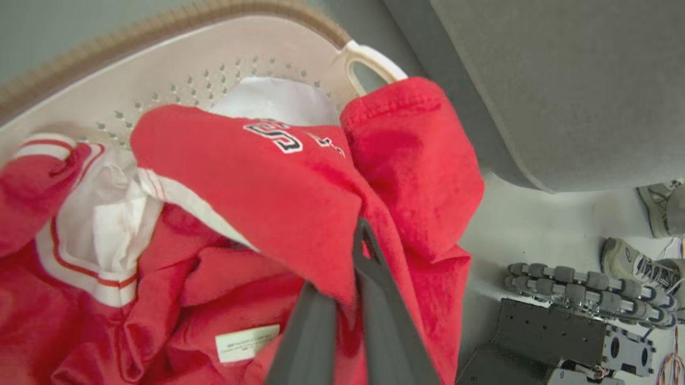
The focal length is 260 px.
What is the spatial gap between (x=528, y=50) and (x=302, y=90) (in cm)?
20.6

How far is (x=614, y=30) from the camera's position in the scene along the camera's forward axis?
183 millimetres

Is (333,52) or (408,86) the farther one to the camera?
(333,52)

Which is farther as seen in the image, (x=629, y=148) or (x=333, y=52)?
(x=629, y=148)

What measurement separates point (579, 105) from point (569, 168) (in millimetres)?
75

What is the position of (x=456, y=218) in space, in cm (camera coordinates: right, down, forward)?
(6.1, 0.8, 14.0)

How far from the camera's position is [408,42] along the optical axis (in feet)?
1.042

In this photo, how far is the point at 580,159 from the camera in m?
0.260

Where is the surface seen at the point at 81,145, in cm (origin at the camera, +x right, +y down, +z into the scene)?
(-16.6, -3.8, 15.8)

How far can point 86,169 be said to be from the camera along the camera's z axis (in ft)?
0.518

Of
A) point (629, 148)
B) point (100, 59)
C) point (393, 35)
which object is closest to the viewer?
point (100, 59)

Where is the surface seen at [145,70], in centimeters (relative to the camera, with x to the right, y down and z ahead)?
(-12.5, -8.5, 15.9)

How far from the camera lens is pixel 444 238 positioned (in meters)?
0.136

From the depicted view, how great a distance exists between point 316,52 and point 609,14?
221mm

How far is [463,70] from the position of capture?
0.911ft

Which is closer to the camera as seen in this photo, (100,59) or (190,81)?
(100,59)

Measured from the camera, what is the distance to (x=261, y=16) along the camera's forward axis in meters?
0.162

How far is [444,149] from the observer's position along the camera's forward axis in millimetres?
141

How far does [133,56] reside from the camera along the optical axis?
0.146 metres

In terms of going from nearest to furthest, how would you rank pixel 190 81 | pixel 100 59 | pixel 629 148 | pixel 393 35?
pixel 100 59 → pixel 190 81 → pixel 629 148 → pixel 393 35

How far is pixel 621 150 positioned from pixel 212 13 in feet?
1.169

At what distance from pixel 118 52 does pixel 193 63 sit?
47 millimetres

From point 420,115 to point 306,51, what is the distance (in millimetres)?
99
